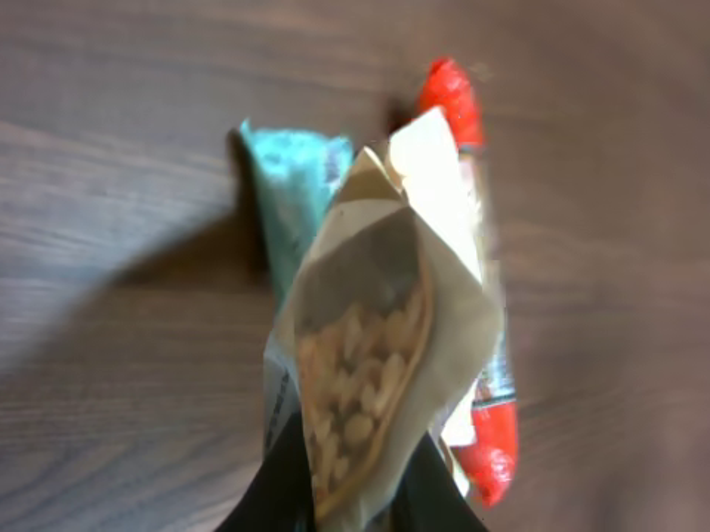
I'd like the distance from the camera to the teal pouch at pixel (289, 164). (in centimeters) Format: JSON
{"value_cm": 29.5}
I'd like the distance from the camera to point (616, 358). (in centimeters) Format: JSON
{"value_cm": 55.4}
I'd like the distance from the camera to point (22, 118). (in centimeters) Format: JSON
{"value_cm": 23.6}
